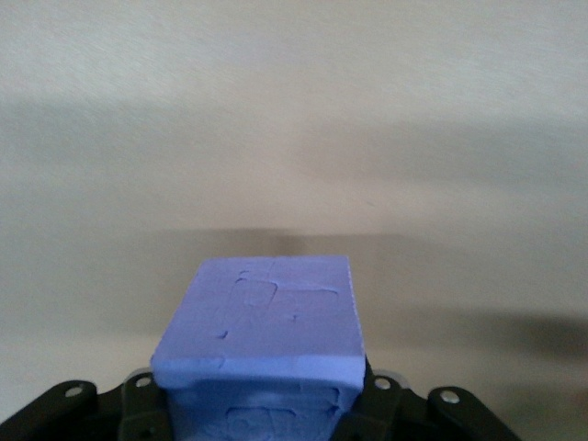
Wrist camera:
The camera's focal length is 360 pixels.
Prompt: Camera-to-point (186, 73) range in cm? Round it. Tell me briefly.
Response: Roughly 18 centimetres from the viewpoint.

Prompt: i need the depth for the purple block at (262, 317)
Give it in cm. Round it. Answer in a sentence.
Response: That's 12 centimetres.

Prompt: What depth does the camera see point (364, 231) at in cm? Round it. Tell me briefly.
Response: Around 20 centimetres.

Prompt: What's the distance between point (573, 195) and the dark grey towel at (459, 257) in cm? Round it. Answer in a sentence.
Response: I don't see any dark grey towel in this image.

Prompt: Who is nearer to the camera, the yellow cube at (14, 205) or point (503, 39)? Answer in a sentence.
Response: I'd need a view that shows the yellow cube, and this one doesn't.

